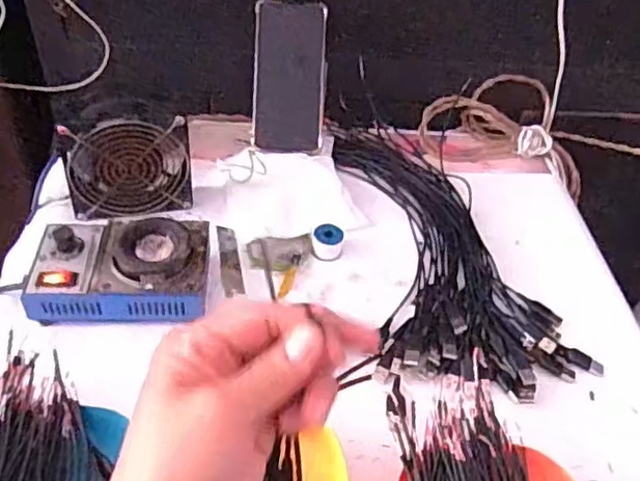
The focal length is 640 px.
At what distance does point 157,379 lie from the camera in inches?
10.82

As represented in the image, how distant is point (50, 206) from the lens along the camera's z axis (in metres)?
0.654

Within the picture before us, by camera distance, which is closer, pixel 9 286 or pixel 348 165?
pixel 9 286

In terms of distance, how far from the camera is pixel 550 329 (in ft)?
1.948

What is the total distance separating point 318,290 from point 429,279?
0.108 metres

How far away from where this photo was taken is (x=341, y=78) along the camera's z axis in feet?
2.575

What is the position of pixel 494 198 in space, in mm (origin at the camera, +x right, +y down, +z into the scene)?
(199, -47, 730)

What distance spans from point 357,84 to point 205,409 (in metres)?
0.598

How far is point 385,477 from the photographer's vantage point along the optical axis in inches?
19.10

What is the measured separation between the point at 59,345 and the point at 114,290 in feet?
0.221

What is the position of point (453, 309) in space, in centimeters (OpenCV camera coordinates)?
(12.2, 6.2, 58.2)

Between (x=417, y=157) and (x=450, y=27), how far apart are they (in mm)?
158

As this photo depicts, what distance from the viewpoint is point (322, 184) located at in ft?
2.298

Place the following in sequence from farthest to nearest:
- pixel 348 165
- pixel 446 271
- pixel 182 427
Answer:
1. pixel 348 165
2. pixel 446 271
3. pixel 182 427

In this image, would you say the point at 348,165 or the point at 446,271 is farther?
the point at 348,165

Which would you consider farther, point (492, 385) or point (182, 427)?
point (492, 385)

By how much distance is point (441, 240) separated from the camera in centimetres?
66.1

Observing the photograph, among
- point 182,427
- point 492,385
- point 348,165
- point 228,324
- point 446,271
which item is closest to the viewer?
point 182,427

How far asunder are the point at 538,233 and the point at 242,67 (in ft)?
1.320

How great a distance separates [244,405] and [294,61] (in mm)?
515

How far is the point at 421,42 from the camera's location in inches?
30.35

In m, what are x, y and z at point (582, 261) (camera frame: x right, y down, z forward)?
(0.275, 0.022, 0.667)

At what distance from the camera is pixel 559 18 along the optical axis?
70.4 centimetres
